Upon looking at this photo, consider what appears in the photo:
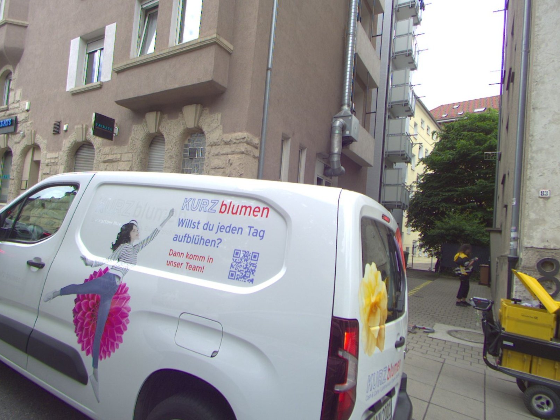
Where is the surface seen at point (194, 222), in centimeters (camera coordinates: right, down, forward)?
(-49, 7, 197)

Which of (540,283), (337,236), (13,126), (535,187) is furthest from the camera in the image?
(13,126)

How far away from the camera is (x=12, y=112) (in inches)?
539

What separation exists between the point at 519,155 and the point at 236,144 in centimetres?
564

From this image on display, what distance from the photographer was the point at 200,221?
6.43 ft

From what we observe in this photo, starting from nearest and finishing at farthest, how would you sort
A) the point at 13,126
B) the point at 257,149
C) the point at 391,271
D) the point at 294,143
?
the point at 391,271 < the point at 257,149 < the point at 294,143 < the point at 13,126

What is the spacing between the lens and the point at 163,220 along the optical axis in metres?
2.08

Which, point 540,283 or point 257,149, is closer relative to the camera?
point 540,283

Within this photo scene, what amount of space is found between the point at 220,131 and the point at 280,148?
63.0 inches

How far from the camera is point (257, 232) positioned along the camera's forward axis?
5.35 ft

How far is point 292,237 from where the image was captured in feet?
5.56

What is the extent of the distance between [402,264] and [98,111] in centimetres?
1126

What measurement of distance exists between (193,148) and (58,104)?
681 centimetres

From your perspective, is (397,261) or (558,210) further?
(558,210)

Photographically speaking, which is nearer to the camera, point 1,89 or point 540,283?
point 540,283

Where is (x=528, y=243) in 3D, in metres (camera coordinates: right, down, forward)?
(3.48, 0.46, 4.98)

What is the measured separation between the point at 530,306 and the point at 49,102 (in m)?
14.7

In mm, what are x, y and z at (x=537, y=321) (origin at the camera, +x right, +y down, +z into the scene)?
(2785, 1160, 3821)

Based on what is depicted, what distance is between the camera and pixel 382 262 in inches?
73.3

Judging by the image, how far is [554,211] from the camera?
489 centimetres

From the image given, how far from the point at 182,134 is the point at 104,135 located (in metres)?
2.78

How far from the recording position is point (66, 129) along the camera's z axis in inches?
453

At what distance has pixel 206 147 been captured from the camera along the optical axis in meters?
8.40
